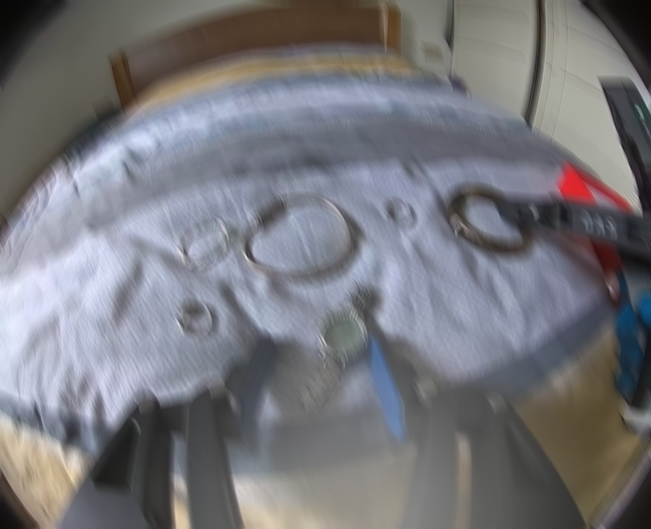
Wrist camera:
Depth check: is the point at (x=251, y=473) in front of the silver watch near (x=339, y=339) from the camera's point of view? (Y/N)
Y.
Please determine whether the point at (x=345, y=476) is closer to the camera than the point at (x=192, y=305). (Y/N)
Y.
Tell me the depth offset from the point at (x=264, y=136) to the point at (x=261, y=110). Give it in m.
0.123
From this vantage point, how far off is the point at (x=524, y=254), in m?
0.138
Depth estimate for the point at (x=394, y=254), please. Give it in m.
0.145
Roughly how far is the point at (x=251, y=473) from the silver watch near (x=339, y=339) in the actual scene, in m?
0.072
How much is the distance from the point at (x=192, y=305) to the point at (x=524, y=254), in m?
0.222
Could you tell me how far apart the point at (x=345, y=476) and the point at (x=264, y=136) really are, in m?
0.330
